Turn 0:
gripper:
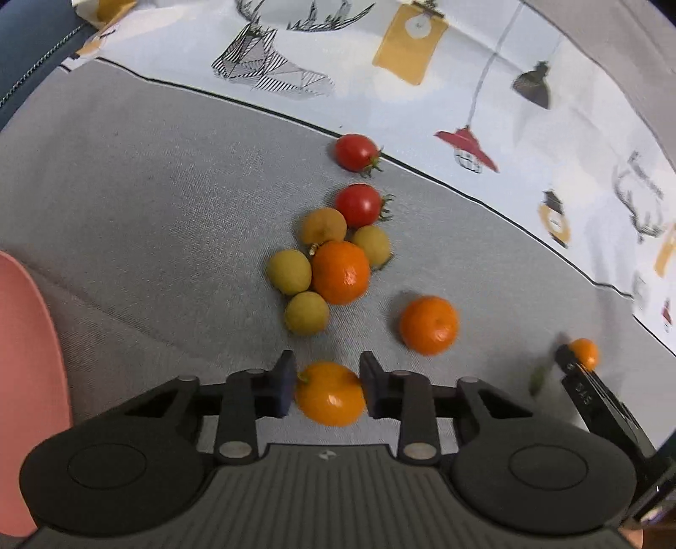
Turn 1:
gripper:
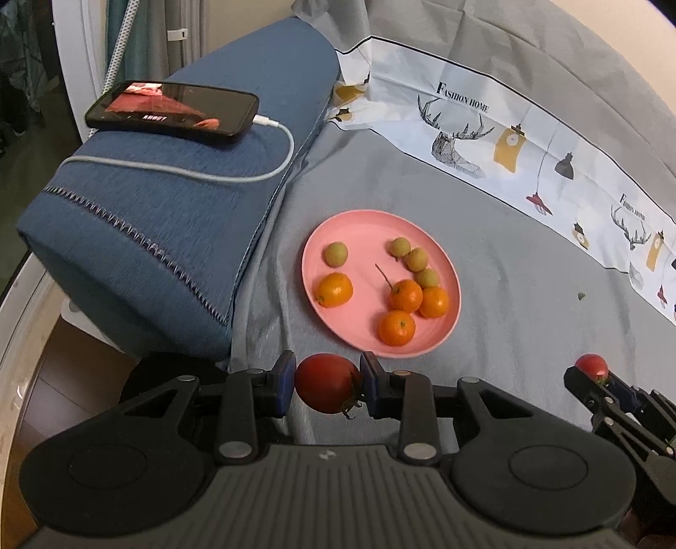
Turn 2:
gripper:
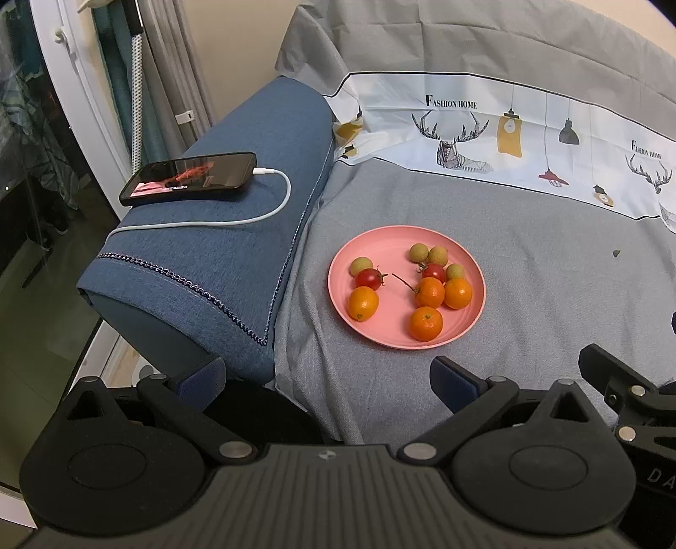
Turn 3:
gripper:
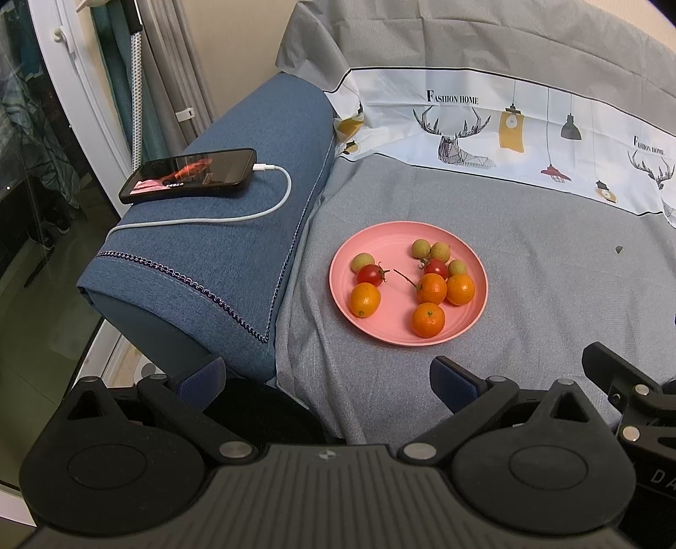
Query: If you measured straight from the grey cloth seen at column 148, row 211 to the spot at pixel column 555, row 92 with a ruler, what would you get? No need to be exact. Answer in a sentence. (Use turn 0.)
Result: A string stretched from the grey cloth seen at column 148, row 211 to the spot at pixel column 555, row 92 would measure 472 mm.
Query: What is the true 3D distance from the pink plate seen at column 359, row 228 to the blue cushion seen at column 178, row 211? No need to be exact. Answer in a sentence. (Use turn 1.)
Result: The real-world distance between the pink plate seen at column 359, row 228 and the blue cushion seen at column 178, row 211 is approximately 250 mm.
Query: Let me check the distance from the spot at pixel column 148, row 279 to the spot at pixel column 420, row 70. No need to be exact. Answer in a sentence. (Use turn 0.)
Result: The estimated distance from the spot at pixel column 420, row 70 to the spot at pixel column 148, row 279 is 347 mm.
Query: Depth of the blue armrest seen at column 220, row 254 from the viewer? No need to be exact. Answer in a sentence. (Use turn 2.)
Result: The range from the camera to the blue armrest seen at column 220, row 254 is 278 mm.
